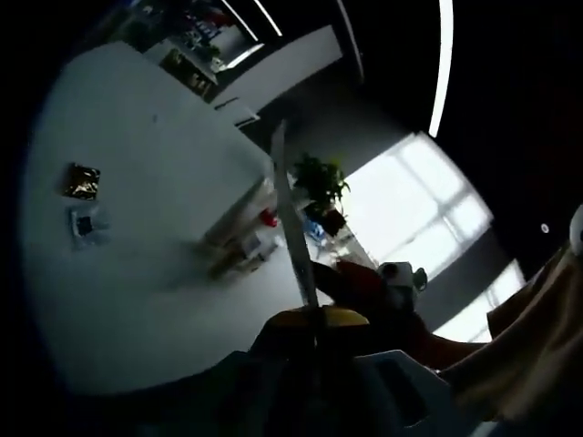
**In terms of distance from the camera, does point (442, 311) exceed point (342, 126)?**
No

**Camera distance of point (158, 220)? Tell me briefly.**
Point (158, 220) sits about 0.24 metres away.

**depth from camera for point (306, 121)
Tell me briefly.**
2.79 metres from the camera.

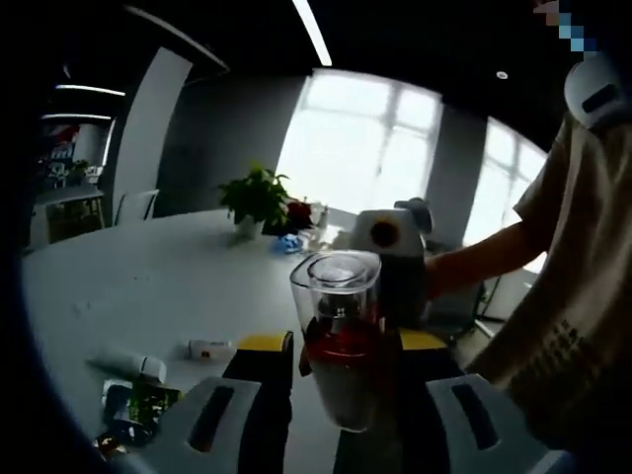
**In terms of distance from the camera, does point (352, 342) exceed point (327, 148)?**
No

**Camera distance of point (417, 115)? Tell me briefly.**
Point (417, 115) sits about 1.96 metres away.

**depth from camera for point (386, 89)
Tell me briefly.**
1.95 metres from the camera.

